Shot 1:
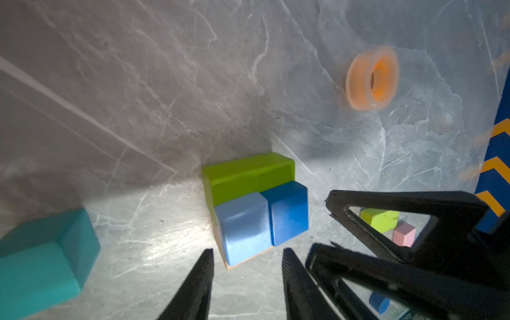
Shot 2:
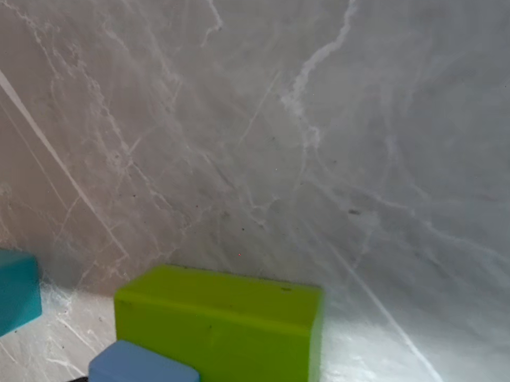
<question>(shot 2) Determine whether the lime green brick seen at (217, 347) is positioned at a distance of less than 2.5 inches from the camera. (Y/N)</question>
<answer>N</answer>
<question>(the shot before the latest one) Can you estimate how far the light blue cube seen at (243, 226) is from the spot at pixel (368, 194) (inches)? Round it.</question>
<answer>4</answer>
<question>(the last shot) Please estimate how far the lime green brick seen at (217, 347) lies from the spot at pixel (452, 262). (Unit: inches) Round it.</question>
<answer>3</answer>
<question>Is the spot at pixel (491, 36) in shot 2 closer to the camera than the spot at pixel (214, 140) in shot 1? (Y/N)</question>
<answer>Y</answer>
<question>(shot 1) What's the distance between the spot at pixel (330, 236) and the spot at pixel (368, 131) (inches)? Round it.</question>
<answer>5</answer>
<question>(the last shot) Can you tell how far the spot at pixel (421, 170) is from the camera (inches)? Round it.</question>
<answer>4</answer>
